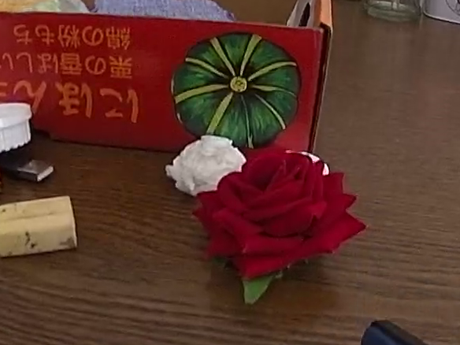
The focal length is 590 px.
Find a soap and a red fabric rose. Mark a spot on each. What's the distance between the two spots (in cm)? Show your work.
Soap: pixel (37, 226), depth ≈ 21.9 cm
Red fabric rose: pixel (278, 212), depth ≈ 20.1 cm
Offset across the image ≈ 8.8 cm
Depth offset = 21.9 - 20.1 = 1.8 cm
Total distance = √(offset across the image² + depth offset²) = √(8.8² + 1.8²) = 9.0 cm
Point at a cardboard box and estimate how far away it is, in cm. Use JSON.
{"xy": [151, 83], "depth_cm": 27.0}
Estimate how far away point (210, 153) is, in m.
0.251
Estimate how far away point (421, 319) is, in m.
0.193
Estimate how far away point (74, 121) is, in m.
0.291
